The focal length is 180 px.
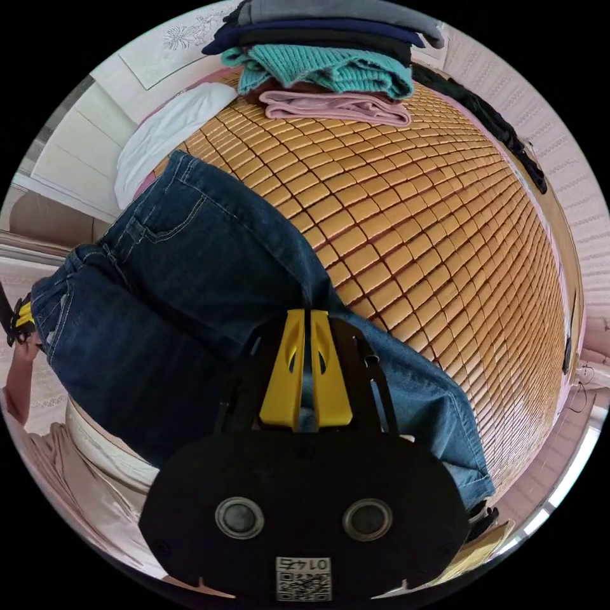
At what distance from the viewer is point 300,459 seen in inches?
1.63

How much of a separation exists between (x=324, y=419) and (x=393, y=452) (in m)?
0.027

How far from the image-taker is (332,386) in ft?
0.229

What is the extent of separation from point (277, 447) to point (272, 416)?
16 mm

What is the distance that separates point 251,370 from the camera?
0.077 meters

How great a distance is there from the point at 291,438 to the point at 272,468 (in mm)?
12

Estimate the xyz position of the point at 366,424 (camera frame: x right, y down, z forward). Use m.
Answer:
(0.023, 0.041, 0.055)

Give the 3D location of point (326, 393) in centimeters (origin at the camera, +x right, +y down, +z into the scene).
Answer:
(0.9, 3.3, 6.7)

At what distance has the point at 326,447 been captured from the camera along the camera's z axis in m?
0.045

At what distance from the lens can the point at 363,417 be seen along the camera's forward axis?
5.8cm

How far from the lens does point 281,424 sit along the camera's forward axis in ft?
0.190

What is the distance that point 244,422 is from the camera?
57 mm

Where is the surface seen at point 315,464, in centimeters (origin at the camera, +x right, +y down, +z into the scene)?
(0.3, 4.4, 4.0)

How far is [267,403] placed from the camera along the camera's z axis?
0.064 metres

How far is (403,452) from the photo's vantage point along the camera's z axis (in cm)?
4.1
